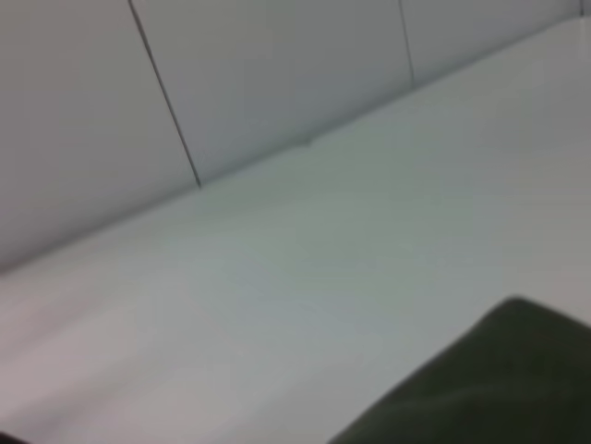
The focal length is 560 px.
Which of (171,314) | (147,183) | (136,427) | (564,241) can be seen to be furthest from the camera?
(147,183)

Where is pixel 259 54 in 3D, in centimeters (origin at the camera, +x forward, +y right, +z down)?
(76.1, -5.6, -23.1)

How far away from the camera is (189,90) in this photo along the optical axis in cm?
72.9

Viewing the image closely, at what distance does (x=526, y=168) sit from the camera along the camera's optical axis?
1.717 feet

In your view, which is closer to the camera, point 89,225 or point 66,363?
point 66,363

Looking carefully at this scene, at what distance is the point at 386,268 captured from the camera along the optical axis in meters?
0.431

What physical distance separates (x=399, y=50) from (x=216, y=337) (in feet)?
2.040

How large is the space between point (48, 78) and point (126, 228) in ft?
0.626

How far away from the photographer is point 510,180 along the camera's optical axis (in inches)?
20.09

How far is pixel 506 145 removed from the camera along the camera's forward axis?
0.586 m

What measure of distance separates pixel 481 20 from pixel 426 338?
746 mm

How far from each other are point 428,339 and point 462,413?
64mm

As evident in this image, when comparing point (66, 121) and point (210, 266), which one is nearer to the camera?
point (210, 266)

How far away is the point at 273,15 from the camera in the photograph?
2.473 feet

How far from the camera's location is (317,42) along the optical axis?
0.798 m

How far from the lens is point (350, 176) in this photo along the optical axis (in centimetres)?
62.9

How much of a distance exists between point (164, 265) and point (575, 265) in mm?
360

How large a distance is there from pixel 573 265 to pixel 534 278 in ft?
0.094

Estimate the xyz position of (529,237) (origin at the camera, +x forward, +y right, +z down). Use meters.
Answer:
(0.419, 0.170, 0.009)

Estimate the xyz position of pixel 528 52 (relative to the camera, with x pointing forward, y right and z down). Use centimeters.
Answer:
(89.6, 36.1, -27.3)

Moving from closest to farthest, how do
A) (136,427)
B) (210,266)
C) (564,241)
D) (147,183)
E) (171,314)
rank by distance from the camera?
(136,427) → (564,241) → (171,314) → (210,266) → (147,183)

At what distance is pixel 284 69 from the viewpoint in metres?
0.786
